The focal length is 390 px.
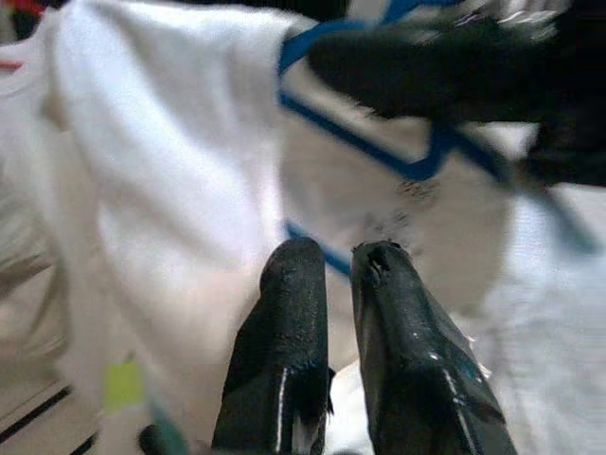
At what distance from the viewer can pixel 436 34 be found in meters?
0.100

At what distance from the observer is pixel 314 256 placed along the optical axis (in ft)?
0.277

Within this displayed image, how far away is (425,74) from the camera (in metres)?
0.106

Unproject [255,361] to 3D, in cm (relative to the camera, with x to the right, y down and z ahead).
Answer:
(-0.8, 2.1, 6.2)

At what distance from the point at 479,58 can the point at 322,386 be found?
9.0 cm

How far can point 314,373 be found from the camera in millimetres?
61

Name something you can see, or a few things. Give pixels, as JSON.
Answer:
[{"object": "cloth", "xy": [339, 256]}]

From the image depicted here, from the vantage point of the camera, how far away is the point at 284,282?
7.5cm

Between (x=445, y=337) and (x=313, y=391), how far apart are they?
0.023 meters

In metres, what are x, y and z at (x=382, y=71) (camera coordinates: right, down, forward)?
(0.022, -0.045, 0.109)

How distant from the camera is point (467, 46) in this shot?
0.325ft

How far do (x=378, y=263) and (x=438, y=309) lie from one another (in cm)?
1.5

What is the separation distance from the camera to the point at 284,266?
7.9cm

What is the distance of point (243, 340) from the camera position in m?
0.069

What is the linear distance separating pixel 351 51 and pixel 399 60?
14 mm
